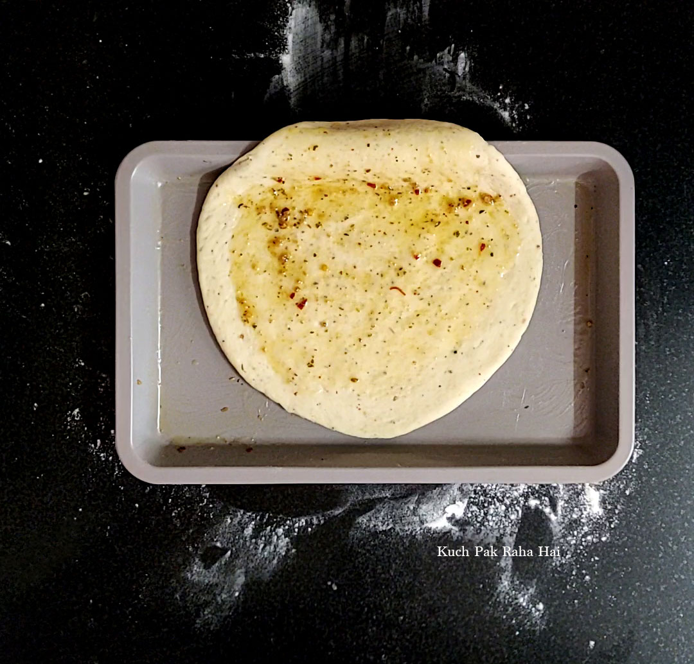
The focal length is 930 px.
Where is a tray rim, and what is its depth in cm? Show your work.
Pixel: (373, 473)
Opposite edges: (119, 361), (635, 352)
Apparent span = √((635 − 119)² + (361 − 352)²) = 516 px
Real span ≈ 36.1 cm
Depth = focal length × real span / apparent span = 930 × 36.1 / 516 = 65.1 cm
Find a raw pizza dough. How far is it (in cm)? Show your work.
Pixel: (369, 270)
Opposite edges: (200, 281), (541, 259)
Apparent span = √((541 − 200)² + (281 − 259)²) = 342 px
Real span ≈ 24.5 cm
Depth = focal length × real span / apparent span = 930 × 24.5 / 342 = 66.6 cm
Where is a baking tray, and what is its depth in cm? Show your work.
Pixel: (473, 439)
Opposite edges: (115, 349), (633, 342)
Apparent span = √((633 − 115)² + (349 − 342)²) = 518 px
Real span ≈ 38.0 cm
Depth = focal length × real span / apparent span = 930 × 38.0 / 518 = 68.2 cm
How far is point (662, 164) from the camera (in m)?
0.706
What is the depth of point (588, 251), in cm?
69.0
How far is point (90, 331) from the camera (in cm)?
70.8
